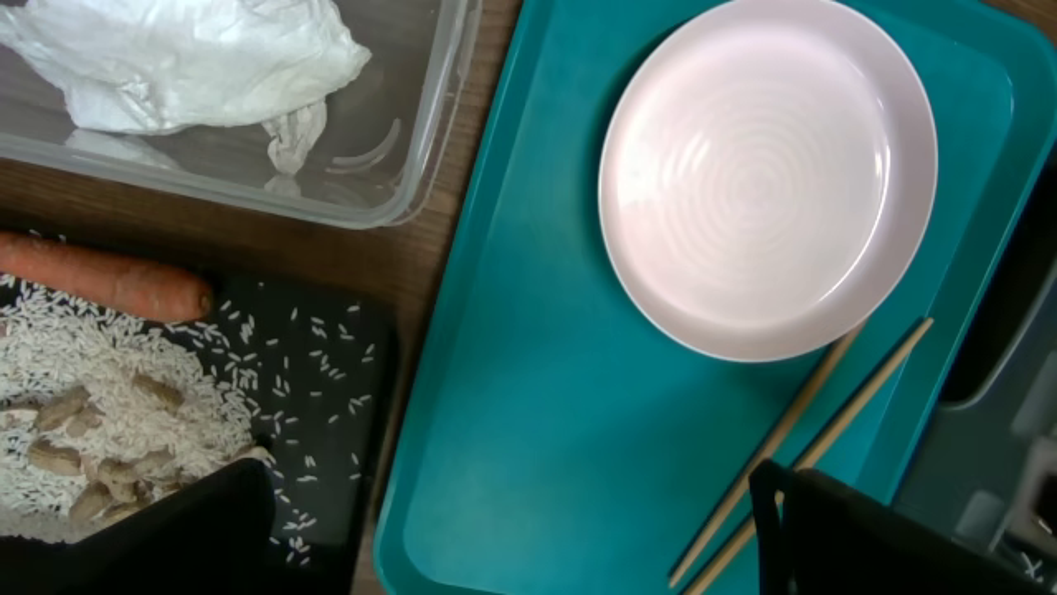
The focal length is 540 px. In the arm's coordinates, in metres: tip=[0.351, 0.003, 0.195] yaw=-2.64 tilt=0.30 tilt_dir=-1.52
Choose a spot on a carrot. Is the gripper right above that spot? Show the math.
Carrot: at (149, 290)
Where the gripper would land: (478, 294)
Offset right in the picture ≈ -0.151 m
Offset up in the picture ≈ 0.009 m
Picture right, in the arm's axes = (cos(yaw), sin(yaw)) = (cos(-2.64), sin(-2.64)) = (-0.877, -0.481)
Picture up, in the arm's axes = (-sin(yaw), cos(yaw)) = (0.481, -0.877)
Move = offset right · picture right + offset up · picture up = -0.151 · (-0.877, -0.481) + 0.009 · (0.481, -0.877) = (0.137, 0.065) m
Target = tip + move = (0.351, 0.003) + (0.137, 0.065) = (0.488, 0.068) m
Distance to move = √(0.137² + 0.065²) = 0.152 m
Lined up (within 0.02 m)? 0.152 ≥ 0.02, so no
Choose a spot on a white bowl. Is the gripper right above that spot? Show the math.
White bowl: at (768, 172)
Where the gripper would land: (478, 294)
Offset right in the picture ≈ 0.158 m
Offset up in the picture ≈ 0.066 m
Picture right, in the arm's axes = (cos(yaw), sin(yaw)) = (cos(-2.64), sin(-2.64)) = (-0.877, -0.481)
Picture up, in the arm's axes = (-sin(yaw), cos(yaw)) = (0.481, -0.877)
Move = offset right · picture right + offset up · picture up = 0.158 · (-0.877, -0.481) + 0.066 · (0.481, -0.877) = (-0.107, -0.134) m
Target = tip + move = (0.351, 0.003) + (-0.107, -0.134) = (0.244, -0.131) m
Distance to move = √((-0.107)² + (-0.134)²) = 0.171 m
Lined up (within 0.02 m)? 0.171 ≥ 0.02, so no
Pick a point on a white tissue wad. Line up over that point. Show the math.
White tissue wad: at (162, 66)
Where the gripper would land: (478, 294)
Offset right in the picture ≈ -0.129 m
Offset up in the picture ≈ 0.103 m
Picture right, in the arm's axes = (cos(yaw), sin(yaw)) = (cos(-2.64), sin(-2.64)) = (-0.877, -0.481)
Picture up, in the arm's axes = (-sin(yaw), cos(yaw)) = (0.481, -0.877)
Move = offset right · picture right + offset up · picture up = -0.129 · (-0.877, -0.481) + 0.103 · (0.481, -0.877) = (0.163, -0.028) m
Target = tip + move = (0.351, 0.003) + (0.163, -0.028) = (0.514, -0.025) m
Distance to move = √(0.163² + (-0.028)²) = 0.165 m
Lined up already (within 0.02 m)? 0.165 ≥ 0.02, so no
